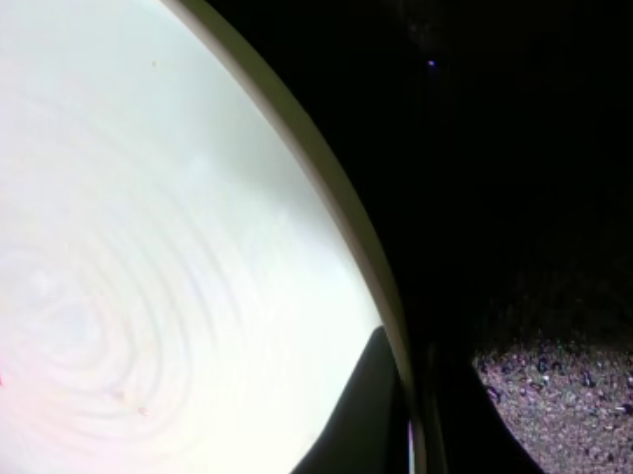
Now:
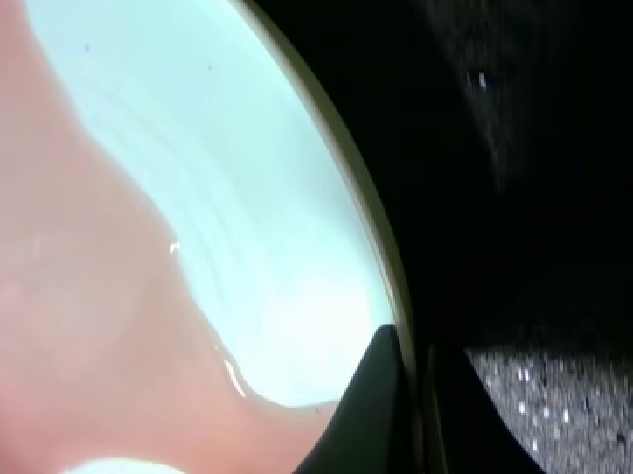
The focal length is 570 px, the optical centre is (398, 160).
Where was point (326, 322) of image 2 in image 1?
[209, 282]
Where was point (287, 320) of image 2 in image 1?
[176, 288]
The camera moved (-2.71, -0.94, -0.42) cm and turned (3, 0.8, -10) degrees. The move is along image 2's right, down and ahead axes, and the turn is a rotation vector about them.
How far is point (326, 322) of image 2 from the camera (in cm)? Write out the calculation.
In image 1: (209, 282)
Lens distortion: small
With the camera's turn undone = (209, 282) rotated by (-3, -0.8, 10) degrees = (177, 278)
Parallax in x = 177 - 326 = -149 px
Pixels from centre = 177 - 398 = -221 px
Depth = (focal length * move right - pixels from centre * move ahead) / parallax = (570 * (-2.71) - (-221) * (-0.42)) / (-149) = (-1544.7 - 92.82) / (-149) = -1637.52 / (-149) = 11.0 cm
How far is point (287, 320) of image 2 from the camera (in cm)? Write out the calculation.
In image 1: (176, 288)
Lens distortion: small
With the camera's turn undone = (176, 288) rotated by (-3, -0.8, 10) degrees = (142, 278)
Parallax in x = 142 - 287 = -145 px
Pixels from centre = 142 - 398 = -256 px
Depth = (focal length * move right - pixels from centre * move ahead) / parallax = (570 * (-2.71) - (-256) * (-0.42)) / (-145) = (-1544.7 - 107.52) / (-145) = -1652.22 / (-145) = 11.4 cm
